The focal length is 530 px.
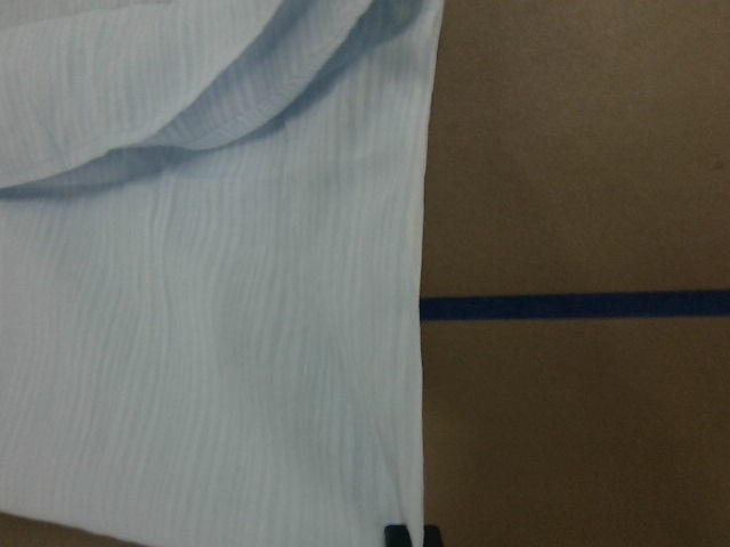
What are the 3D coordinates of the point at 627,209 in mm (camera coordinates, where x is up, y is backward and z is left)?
(24, -203, -101)

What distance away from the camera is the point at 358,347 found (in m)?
0.214

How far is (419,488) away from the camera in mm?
189

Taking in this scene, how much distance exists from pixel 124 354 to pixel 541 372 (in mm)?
185

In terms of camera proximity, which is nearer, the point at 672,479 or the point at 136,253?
the point at 672,479

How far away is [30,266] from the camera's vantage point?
0.258 meters

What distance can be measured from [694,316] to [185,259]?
0.689 ft

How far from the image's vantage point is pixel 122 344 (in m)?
0.247

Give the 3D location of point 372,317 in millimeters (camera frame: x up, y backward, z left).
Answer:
(-19, -214, -2)

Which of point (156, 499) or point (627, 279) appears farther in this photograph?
point (156, 499)

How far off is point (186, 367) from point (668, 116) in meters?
0.225

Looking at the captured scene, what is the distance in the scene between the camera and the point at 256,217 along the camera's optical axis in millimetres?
237

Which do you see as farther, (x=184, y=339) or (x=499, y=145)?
(x=184, y=339)

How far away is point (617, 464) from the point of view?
197mm

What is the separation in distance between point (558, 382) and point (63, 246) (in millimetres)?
235

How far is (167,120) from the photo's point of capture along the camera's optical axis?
0.787 feet

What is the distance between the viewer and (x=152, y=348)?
0.243m

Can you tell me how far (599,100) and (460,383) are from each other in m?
0.125

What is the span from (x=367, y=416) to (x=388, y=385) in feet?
0.049

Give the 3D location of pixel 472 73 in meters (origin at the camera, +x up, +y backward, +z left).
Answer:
(0.084, -0.222, -0.045)

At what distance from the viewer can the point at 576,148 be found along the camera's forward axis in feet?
0.686
